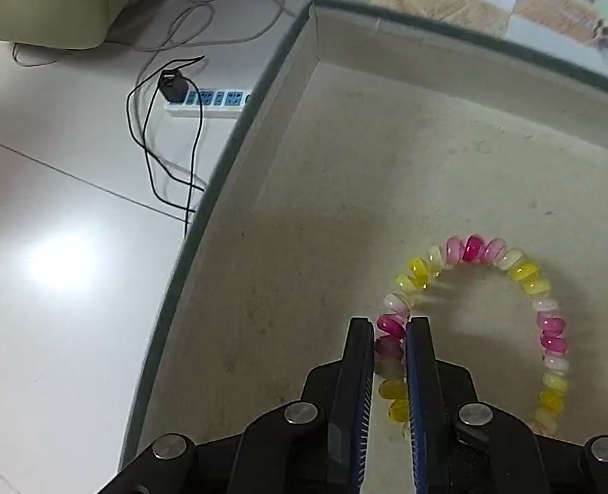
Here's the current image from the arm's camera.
Input: Judging by depth only, is the point at (217, 459) nearer to the viewer than the point at (492, 94)? Answer in JSON.
Output: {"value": true}
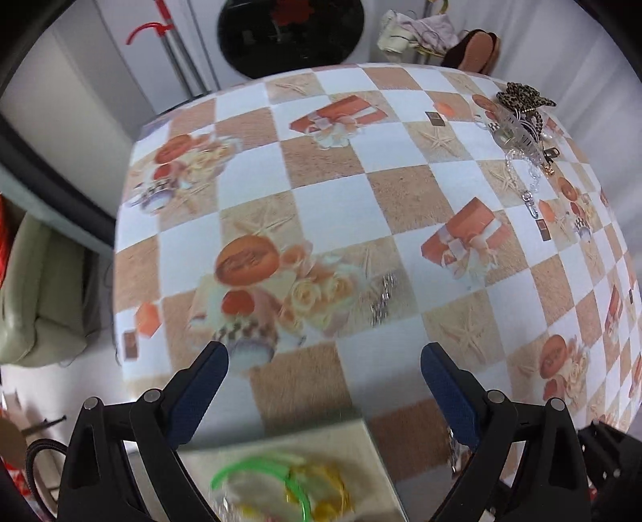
Input: Judging by depth only, is the point at (511, 334) nearer to the viewer than the point at (221, 140)? Answer in JSON.
Output: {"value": true}
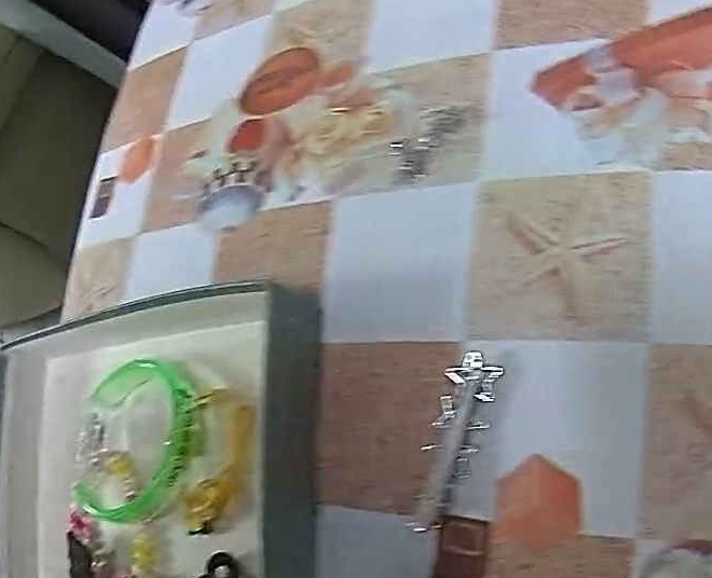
Input: Judging by depth only, is the point at (333, 257) nearer to the viewer than the point at (202, 98)? Answer in JSON.
Output: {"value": true}
